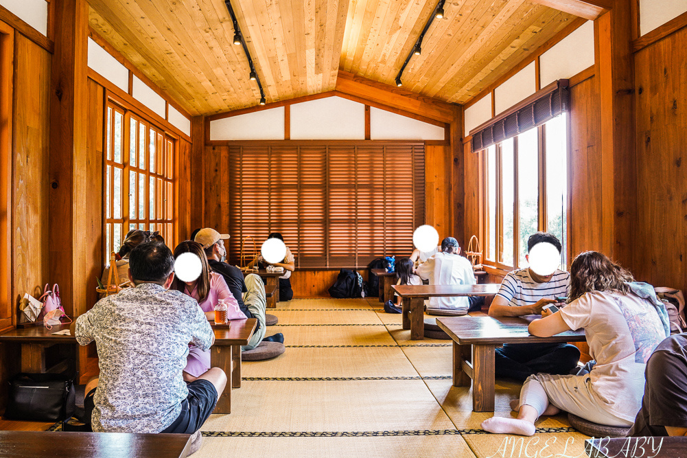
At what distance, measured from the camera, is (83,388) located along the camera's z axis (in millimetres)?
3156

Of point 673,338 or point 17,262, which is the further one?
point 17,262

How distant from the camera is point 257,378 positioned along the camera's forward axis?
3.36 metres

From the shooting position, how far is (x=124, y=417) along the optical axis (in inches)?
70.2

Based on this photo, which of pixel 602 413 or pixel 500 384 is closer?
pixel 602 413

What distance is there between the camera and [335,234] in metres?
7.57

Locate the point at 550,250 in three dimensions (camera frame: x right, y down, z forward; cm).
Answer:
(136, 14, 316)

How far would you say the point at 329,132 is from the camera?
7.51 m

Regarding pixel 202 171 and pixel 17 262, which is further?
pixel 202 171

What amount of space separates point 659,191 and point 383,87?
4717mm

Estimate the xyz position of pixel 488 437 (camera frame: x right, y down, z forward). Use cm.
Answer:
(75, 108, 247)

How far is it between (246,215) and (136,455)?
6.43m

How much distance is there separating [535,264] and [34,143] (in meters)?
3.46

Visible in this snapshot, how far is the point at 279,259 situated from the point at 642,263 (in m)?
4.69

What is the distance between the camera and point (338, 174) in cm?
753

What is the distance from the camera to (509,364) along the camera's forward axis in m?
3.30

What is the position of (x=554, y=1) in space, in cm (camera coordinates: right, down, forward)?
(160, -172, 360)

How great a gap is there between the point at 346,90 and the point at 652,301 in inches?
225

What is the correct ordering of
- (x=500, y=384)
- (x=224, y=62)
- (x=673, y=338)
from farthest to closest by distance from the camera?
(x=224, y=62), (x=500, y=384), (x=673, y=338)

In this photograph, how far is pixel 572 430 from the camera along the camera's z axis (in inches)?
103

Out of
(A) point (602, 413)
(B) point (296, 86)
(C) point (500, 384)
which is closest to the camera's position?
(A) point (602, 413)

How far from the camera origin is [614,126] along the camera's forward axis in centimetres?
352

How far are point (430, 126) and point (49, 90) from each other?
571 cm
